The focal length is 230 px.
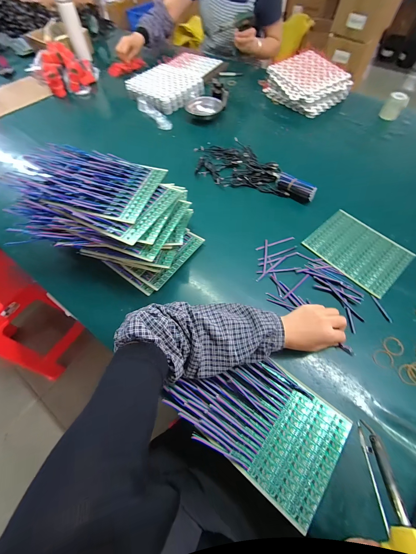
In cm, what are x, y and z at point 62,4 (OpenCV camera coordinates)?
(-64.5, -121.1, 103.4)

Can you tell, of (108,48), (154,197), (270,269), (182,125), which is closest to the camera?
(154,197)

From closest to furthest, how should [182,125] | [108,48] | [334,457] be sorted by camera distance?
1. [334,457]
2. [182,125]
3. [108,48]

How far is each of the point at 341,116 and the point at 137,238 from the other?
98.8cm

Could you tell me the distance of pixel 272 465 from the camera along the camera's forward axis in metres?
0.348

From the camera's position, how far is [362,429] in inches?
13.15

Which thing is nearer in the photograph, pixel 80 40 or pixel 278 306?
pixel 278 306

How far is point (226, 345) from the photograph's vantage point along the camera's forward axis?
0.364 metres

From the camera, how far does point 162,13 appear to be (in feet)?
3.727

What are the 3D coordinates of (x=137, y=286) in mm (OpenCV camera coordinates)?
(-152, 22, 503)

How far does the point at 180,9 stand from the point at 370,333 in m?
1.755

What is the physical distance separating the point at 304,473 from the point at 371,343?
254 millimetres

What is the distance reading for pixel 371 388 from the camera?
40.2 cm

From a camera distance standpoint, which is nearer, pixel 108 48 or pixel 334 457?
pixel 334 457

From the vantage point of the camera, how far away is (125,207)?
44.1 centimetres

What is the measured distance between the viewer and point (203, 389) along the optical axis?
0.388 metres

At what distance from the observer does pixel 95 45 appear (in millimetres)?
1406

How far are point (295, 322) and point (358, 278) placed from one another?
0.241m

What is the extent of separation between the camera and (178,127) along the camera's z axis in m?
0.845

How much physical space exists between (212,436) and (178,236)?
1.165ft

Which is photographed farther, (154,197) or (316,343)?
(154,197)

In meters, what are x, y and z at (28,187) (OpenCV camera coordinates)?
(-0.356, -0.178, 0.461)

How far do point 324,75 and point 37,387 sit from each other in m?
1.819
